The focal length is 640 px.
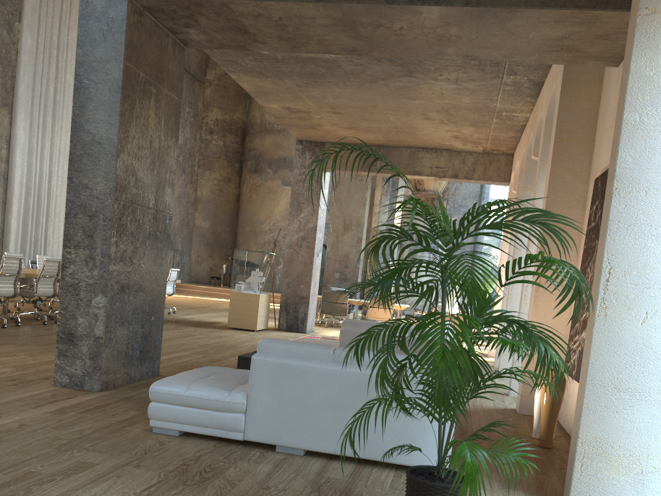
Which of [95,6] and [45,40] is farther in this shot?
[45,40]

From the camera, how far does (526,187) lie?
948 centimetres

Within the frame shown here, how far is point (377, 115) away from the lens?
34.8 ft

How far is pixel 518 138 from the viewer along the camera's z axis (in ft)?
36.4

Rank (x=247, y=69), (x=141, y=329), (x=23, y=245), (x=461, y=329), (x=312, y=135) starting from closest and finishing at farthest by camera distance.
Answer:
(x=461, y=329) → (x=141, y=329) → (x=247, y=69) → (x=312, y=135) → (x=23, y=245)

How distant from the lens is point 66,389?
5.29 m

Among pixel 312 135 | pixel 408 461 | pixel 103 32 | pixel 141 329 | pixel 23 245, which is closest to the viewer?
pixel 408 461

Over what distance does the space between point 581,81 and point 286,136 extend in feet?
70.5

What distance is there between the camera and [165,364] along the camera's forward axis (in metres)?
7.15

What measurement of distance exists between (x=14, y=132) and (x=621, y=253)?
1651 centimetres

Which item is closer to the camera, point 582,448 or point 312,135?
point 582,448

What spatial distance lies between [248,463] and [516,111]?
7.40 metres

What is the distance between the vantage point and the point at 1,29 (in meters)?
16.3

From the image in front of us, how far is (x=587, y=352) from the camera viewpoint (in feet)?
11.7

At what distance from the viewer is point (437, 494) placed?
285 cm

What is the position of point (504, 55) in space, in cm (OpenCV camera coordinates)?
(152, -166, 582)

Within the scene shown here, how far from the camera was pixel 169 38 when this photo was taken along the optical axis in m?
6.23

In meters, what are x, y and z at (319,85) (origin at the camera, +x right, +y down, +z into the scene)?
(-0.16, -2.26, 9.35)

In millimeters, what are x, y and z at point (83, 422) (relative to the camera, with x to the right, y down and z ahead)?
(-1712, 1202, 4303)

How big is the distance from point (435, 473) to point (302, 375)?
4.27 feet

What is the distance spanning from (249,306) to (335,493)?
898 cm

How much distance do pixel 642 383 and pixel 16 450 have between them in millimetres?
3568

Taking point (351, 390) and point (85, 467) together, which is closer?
point (85, 467)
